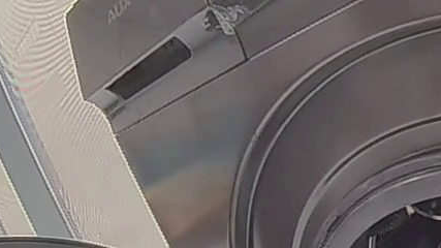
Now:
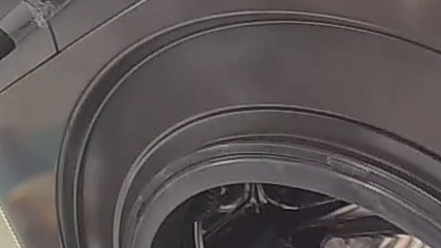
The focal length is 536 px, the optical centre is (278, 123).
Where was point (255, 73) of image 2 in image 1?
out of view
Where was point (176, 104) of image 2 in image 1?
[387, 110]
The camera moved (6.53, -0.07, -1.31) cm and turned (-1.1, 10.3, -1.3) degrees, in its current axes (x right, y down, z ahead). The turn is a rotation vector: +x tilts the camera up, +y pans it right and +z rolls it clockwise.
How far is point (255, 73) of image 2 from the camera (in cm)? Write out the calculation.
In image 1: out of view, so can't triangulate
Depth ≈ 26.4 cm
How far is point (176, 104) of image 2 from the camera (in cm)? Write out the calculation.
In image 1: (387, 110)
Lens distortion: small
Corrected for the turn = (387, 110) rotated by (1.1, -10.3, 1.3) degrees = (290, 101)
Parallax in x = 290 - 176 = 114 px
Pixels from centre = 290 - 278 = 12 px
Depth = (focal length × move right - pixels from centre × move ahead) / parallax = (536 × 6.53 - 12 × (-1.31)) / 114 = (3500.08 - (-15.72)) / 114 = 3515.8 / 114 = 30.8 cm
